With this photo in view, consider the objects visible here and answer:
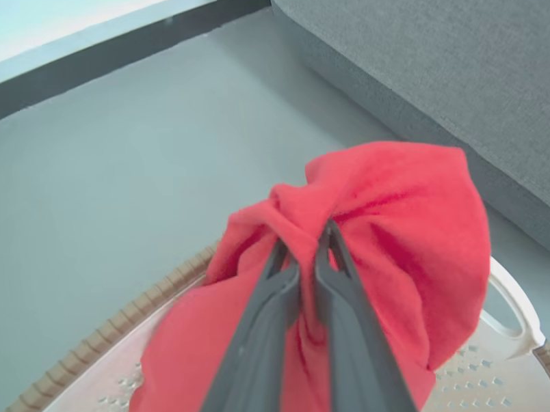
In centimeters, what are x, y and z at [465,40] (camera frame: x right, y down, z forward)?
(15.2, -13.3, 25.2)

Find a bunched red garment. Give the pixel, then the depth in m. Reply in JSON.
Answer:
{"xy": [408, 231], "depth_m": 0.117}

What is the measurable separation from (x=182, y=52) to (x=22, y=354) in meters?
0.396

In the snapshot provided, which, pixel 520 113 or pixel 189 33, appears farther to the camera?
pixel 189 33

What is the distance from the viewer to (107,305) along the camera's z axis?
300 millimetres

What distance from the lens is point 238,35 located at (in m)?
0.500

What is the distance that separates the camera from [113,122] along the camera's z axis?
1.312 feet

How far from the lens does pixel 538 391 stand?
0.175 metres

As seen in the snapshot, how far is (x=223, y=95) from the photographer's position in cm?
44.1

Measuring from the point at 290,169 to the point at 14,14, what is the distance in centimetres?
32.0

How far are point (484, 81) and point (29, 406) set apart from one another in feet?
1.176

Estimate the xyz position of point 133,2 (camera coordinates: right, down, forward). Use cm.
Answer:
(-16.7, -24.2, 40.7)

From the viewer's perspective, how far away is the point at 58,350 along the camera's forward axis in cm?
28.0

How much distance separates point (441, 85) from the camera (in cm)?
28.7

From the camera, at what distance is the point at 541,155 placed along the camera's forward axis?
254 mm

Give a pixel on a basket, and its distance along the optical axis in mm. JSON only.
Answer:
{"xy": [71, 367], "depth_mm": 157}

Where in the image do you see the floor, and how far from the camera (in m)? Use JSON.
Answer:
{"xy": [71, 163], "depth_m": 0.368}

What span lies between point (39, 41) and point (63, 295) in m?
0.269

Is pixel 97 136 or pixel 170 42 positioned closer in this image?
pixel 97 136

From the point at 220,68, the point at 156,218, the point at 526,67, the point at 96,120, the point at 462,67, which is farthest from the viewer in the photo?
the point at 220,68
